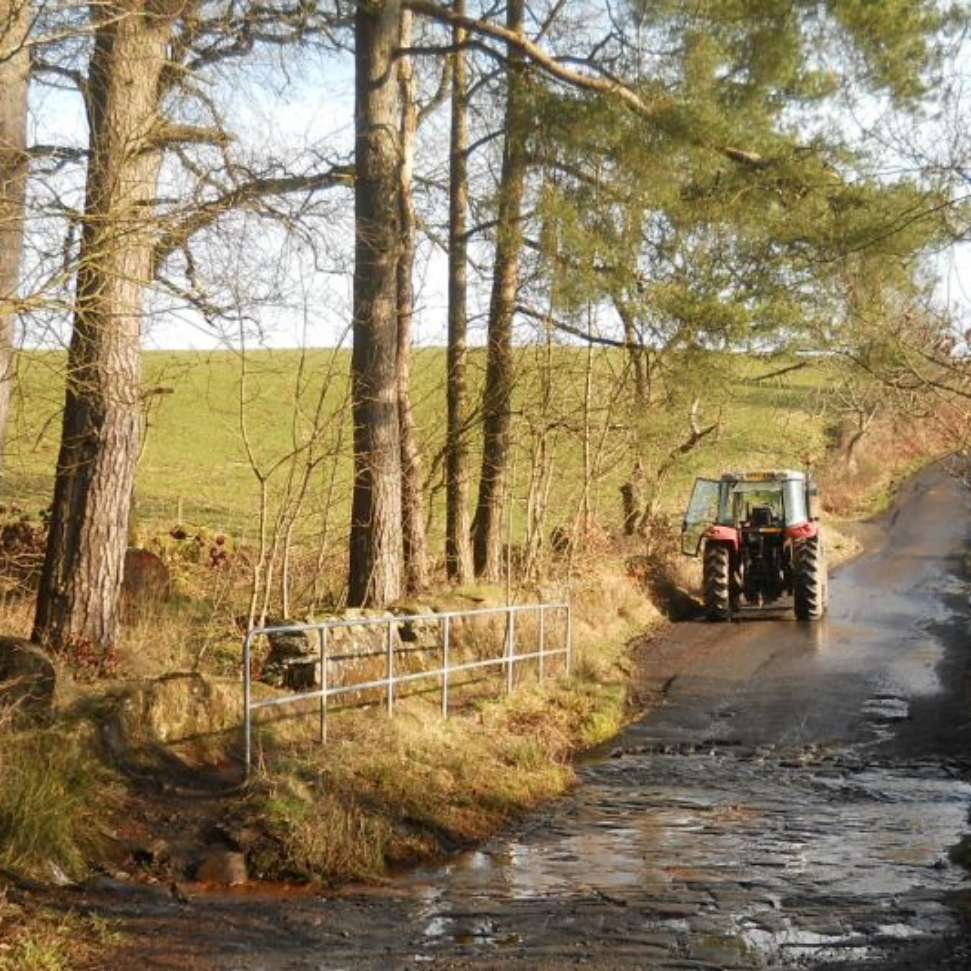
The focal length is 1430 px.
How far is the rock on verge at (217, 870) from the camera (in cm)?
850.0
